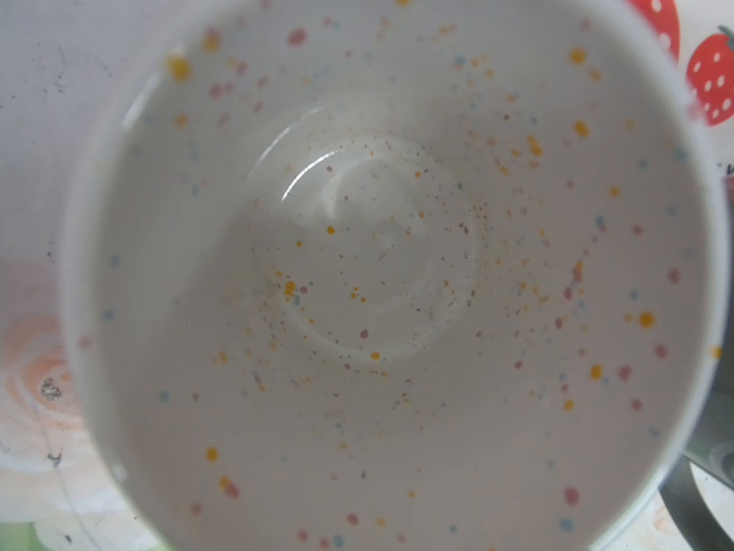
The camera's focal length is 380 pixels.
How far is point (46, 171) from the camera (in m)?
0.12
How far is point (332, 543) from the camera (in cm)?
6.2
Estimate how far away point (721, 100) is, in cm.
15.9
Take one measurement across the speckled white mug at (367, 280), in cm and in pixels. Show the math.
Physical size ~ 8.9 cm
Edges: (61, 280), (726, 280)
Apparent size = 726 - 61 = 665 px
